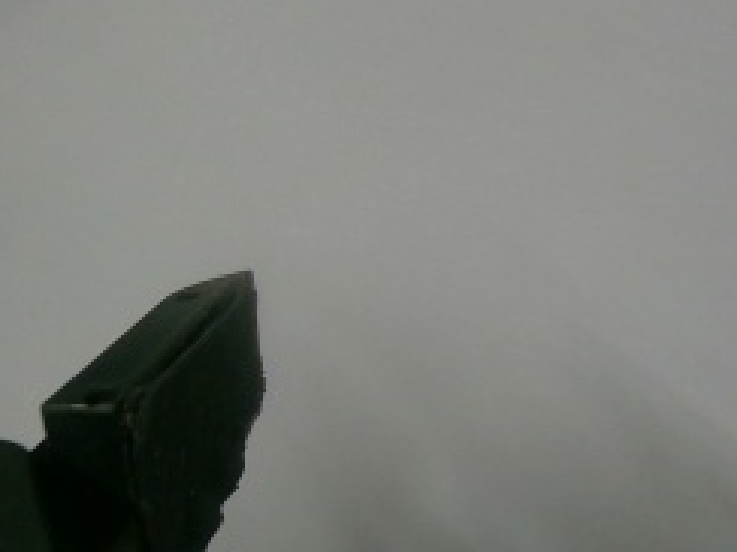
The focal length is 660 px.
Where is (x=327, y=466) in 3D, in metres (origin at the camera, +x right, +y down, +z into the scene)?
(-0.009, 0.047, 0.162)

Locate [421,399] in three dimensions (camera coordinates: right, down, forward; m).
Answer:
(0.014, 0.033, 0.172)

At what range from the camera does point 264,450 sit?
166 mm

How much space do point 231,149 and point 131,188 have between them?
36 millimetres

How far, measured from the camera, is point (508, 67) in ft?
0.86

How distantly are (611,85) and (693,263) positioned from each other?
9.3 cm

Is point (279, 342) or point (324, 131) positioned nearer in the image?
point (279, 342)

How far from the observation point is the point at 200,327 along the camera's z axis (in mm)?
81

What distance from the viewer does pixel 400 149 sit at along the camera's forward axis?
0.771ft

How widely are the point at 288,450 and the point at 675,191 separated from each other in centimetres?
15.2

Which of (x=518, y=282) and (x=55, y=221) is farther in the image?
(x=55, y=221)

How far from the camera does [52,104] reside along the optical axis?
0.856ft

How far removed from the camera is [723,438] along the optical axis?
6.21 inches

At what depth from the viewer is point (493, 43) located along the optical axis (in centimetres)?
27.5

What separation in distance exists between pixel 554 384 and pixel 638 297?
41 millimetres

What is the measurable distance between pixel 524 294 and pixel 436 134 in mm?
77

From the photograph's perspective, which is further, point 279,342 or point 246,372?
point 279,342

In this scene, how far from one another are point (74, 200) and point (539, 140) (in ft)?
0.53

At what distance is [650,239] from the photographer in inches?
7.90

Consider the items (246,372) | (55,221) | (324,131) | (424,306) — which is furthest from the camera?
(324,131)

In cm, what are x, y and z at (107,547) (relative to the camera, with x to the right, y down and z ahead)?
(-2.6, 2.7, 6.8)

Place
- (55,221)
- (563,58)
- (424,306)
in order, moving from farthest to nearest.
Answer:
(563,58) > (55,221) > (424,306)

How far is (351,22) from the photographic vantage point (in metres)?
0.29
